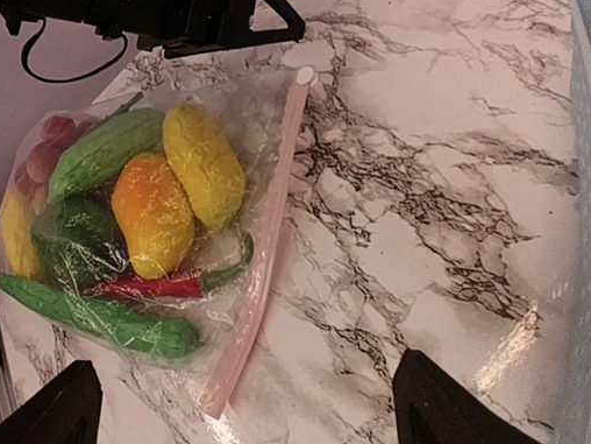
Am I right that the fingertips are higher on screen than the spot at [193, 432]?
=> yes
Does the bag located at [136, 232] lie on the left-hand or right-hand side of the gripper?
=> left
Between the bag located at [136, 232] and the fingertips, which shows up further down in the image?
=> the fingertips
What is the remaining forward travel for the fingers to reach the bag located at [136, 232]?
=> 17.9 centimeters
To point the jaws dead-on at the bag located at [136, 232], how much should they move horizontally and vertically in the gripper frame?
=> left by 7.8 centimeters, down by 7.5 centimeters
